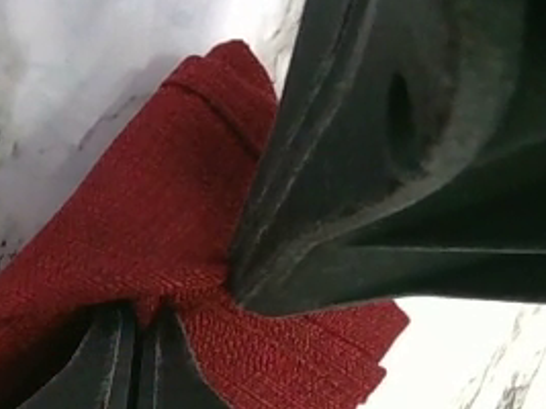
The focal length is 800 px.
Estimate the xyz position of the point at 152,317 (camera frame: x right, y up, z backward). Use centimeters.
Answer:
(-2.1, -1.9, -13.4)

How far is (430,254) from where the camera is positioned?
0.391ft

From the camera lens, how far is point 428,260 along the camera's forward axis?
120mm

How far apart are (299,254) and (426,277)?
2.4 cm

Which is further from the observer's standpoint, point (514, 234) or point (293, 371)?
point (293, 371)

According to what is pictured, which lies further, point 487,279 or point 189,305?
point 189,305

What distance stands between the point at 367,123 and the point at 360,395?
122 millimetres

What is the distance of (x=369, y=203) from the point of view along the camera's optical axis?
8.0 centimetres

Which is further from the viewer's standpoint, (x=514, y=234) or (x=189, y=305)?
(x=189, y=305)

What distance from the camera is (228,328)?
0.157 metres

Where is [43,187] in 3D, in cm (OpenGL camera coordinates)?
(-4.3, 0.3, -14.7)

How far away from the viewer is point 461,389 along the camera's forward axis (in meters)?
0.245

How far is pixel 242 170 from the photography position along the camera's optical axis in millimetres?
148

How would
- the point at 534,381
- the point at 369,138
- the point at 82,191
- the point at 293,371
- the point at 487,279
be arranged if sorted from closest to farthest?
the point at 369,138
the point at 487,279
the point at 82,191
the point at 293,371
the point at 534,381

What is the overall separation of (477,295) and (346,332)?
2.54 inches

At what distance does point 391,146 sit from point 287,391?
0.364ft

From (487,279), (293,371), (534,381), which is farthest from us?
(534,381)

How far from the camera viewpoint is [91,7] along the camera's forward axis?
0.149 m

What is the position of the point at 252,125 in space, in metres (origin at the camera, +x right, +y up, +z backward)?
(-0.004, 0.015, -0.150)

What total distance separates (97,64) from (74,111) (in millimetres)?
10

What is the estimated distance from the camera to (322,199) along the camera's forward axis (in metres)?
0.092

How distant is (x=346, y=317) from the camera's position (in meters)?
0.180
